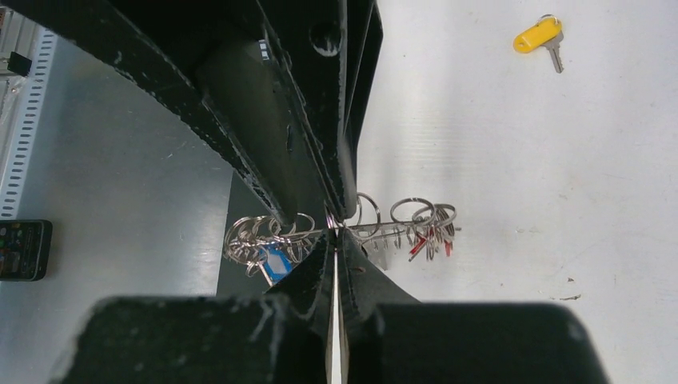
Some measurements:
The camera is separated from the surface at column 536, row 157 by 34cm.
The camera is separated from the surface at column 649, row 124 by 32cm.
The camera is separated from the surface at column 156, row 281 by 41cm.
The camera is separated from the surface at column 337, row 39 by 8cm.
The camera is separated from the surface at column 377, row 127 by 38cm.
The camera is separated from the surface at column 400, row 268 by 35cm.
